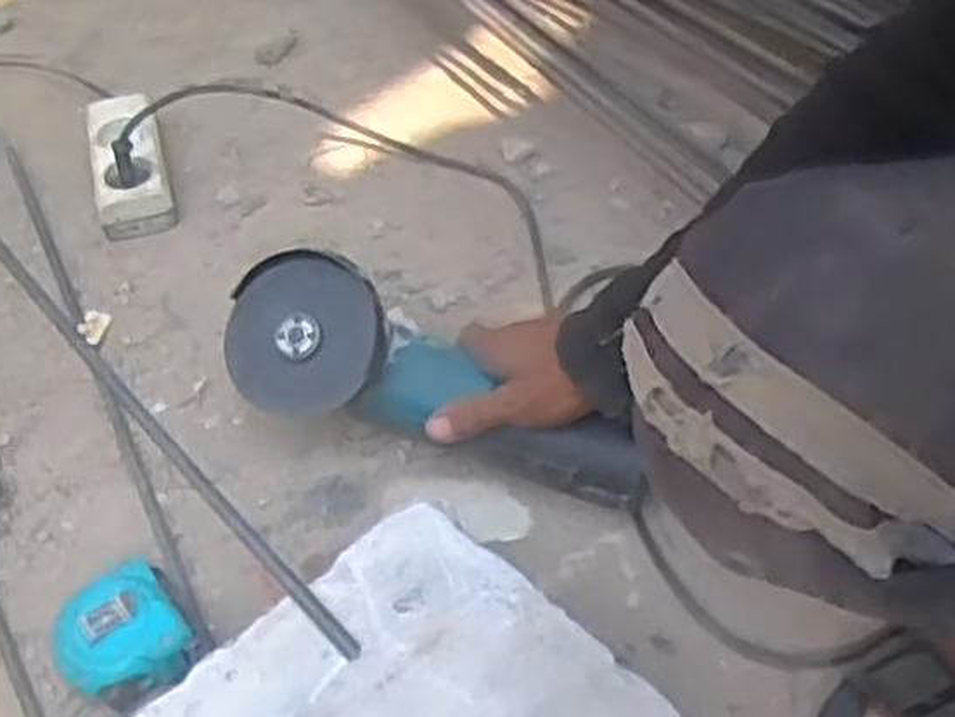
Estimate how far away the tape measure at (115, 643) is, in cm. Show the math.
Endpoints: (59, 672), (178, 606)
Actual size ≈ 7.7 cm
Apparent size = √((178 − 59)² + (672 − 606)²) = 136 px
Focal length ≈ 1100 px
Depth = focal length × actual size ÷ apparent size = 1100 × 7.7 ÷ 136 = 62.3 cm
